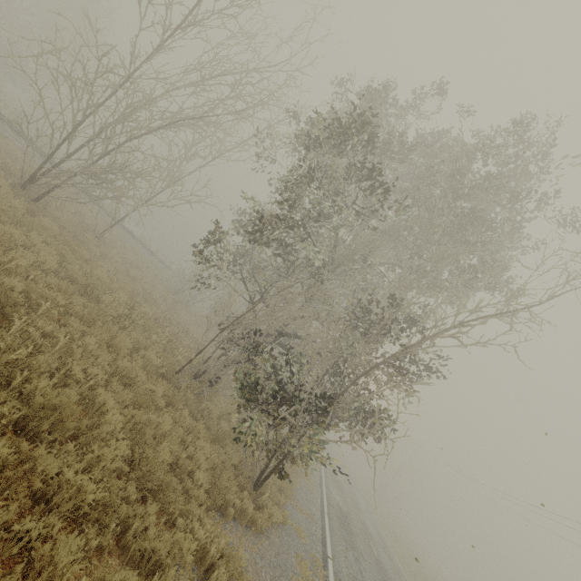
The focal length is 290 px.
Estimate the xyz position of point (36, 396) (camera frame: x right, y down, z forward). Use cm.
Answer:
(-365, 152, 418)

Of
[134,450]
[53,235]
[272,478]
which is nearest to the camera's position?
[134,450]

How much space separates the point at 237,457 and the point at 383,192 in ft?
29.2

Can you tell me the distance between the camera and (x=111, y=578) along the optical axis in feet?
11.1

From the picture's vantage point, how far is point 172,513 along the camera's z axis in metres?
4.82

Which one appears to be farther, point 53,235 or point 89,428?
point 53,235

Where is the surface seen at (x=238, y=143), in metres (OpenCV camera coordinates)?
(-3.45, -9.70, 19.22)

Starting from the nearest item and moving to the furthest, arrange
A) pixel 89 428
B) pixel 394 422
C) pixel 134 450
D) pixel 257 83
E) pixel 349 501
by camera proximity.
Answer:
pixel 89 428 < pixel 134 450 < pixel 394 422 < pixel 257 83 < pixel 349 501

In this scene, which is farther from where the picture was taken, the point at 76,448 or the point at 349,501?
the point at 349,501

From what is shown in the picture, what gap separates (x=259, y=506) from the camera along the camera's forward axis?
802 centimetres

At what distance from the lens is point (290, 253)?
10109 mm

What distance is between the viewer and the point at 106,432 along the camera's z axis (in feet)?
17.1

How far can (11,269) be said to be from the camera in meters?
6.82

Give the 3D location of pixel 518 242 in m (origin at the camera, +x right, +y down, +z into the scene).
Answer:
(7.56, -1.58, 9.62)

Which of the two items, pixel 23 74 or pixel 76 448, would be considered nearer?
pixel 76 448

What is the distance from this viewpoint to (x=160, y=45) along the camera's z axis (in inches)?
416

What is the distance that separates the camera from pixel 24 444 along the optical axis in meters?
3.52

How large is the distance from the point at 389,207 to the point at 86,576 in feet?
29.7

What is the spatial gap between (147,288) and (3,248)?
1116 cm

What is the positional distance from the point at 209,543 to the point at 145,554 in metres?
1.39

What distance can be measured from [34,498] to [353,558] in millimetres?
12695

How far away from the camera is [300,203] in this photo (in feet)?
30.2
